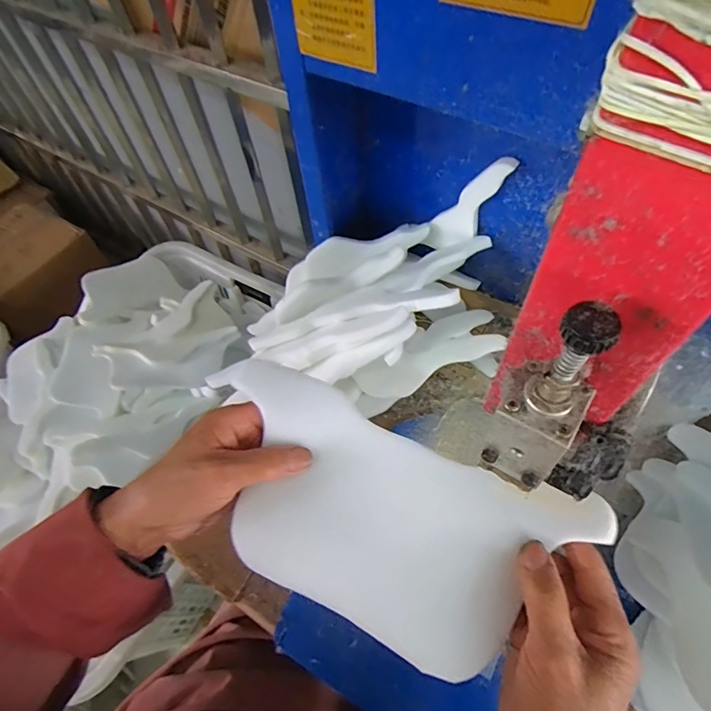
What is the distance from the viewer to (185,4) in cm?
65.8

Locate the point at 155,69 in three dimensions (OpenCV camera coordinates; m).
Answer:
(-0.340, -0.486, 0.760)

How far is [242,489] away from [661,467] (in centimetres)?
40.2

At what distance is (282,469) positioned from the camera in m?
0.304

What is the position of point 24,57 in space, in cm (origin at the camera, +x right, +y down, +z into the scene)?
(-73.1, -65.7, 98.7)

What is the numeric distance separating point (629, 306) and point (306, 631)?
415mm

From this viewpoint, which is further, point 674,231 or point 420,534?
point 420,534

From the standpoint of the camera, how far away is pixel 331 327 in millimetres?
507

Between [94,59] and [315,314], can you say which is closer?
[315,314]

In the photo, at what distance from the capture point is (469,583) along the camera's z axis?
28.0cm

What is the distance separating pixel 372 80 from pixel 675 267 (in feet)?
1.044

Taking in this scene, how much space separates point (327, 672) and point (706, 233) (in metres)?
0.456

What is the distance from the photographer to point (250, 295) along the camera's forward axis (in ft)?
3.636

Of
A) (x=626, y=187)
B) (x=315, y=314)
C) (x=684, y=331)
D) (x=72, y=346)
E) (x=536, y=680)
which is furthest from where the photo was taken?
(x=72, y=346)

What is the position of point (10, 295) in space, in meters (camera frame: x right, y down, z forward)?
(-0.904, -0.157, 1.173)

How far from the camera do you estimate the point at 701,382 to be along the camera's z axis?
424mm

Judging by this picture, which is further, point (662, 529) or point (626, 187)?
point (662, 529)

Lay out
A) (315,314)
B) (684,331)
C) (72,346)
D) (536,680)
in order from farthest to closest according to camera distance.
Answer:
(72,346) → (315,314) → (536,680) → (684,331)

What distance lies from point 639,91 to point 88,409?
0.940 metres

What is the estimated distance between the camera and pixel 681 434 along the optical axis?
481 mm

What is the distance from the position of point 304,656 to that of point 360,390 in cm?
27.1

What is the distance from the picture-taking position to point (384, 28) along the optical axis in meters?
0.339

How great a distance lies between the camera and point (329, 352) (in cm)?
49.9
